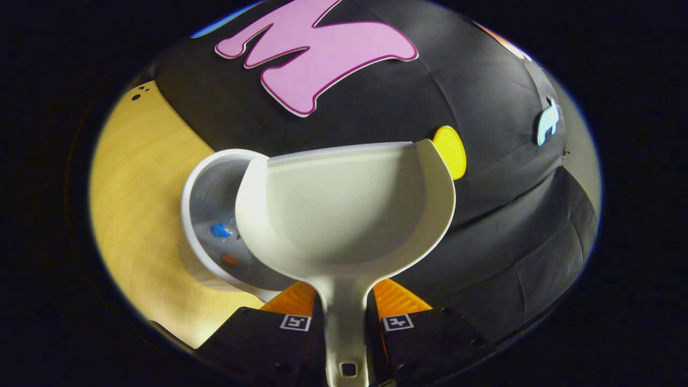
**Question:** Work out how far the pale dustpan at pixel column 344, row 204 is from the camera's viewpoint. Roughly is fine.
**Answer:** 16 centimetres.

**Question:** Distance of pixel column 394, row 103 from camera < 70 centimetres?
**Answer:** Yes.

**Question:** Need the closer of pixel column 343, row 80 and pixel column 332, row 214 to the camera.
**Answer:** Pixel column 332, row 214.

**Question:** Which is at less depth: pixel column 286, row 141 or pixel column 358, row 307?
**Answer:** Pixel column 358, row 307.

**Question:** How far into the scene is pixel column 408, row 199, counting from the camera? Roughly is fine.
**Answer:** 15 centimetres.

